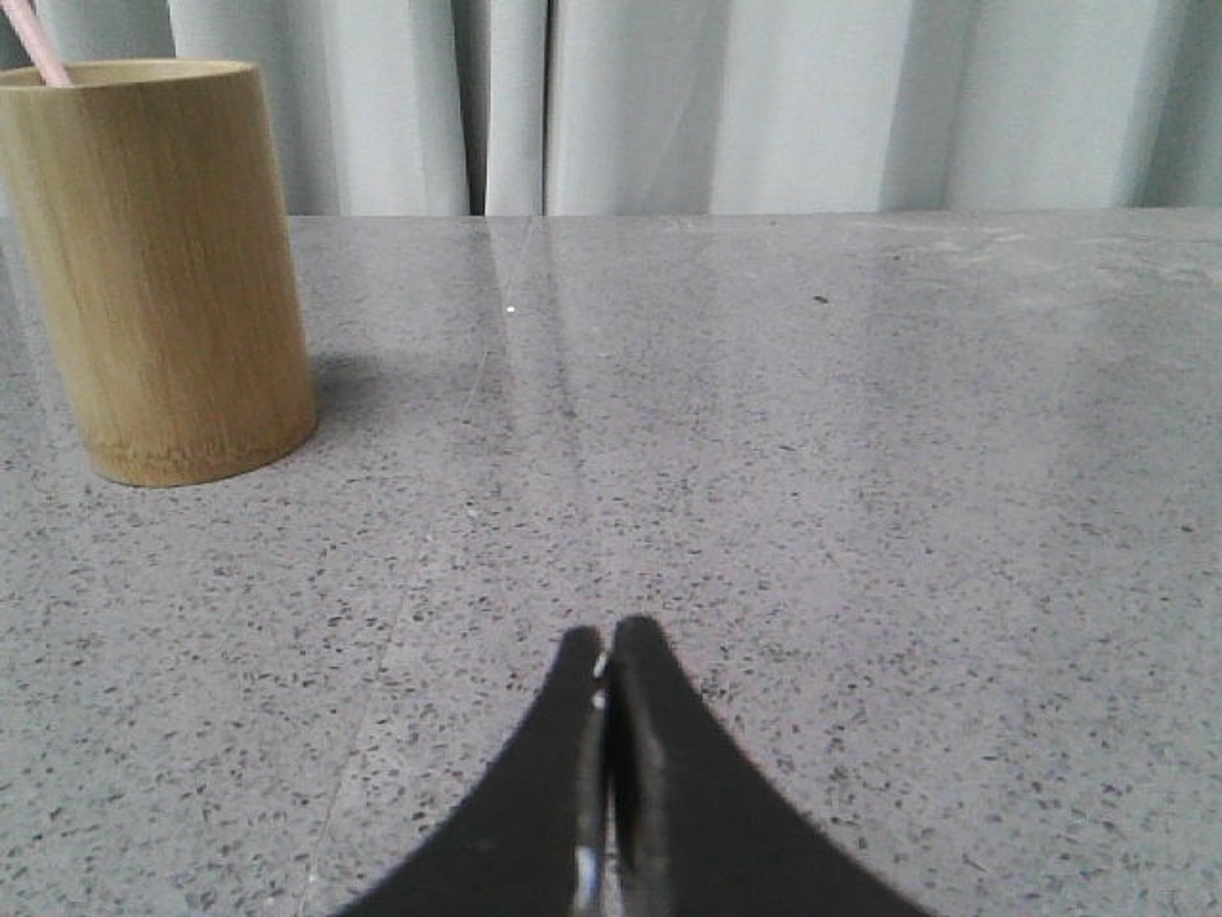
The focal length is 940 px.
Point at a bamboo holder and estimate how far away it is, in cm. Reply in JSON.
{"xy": [163, 268], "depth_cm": 28.6}
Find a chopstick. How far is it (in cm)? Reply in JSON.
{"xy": [35, 42], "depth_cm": 30.3}
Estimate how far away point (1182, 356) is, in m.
0.419
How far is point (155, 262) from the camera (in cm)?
28.4
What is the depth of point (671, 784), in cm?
7.7
